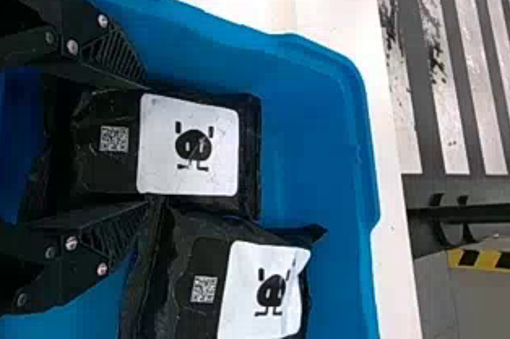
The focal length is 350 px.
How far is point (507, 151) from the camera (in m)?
3.16
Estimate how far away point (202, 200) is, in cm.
20.6
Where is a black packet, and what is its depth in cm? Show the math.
Pixel: (197, 164)
Endpoints: (45, 149), (258, 153)
Apparent size = sqrt((258 - 45)^2 + (153 - 149)^2) = 213 px
Real size: about 12.2 cm
Distance from the camera = focal length * real size / apparent size = 350 * 12.2 / 213 = 20.0 cm
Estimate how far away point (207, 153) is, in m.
0.21
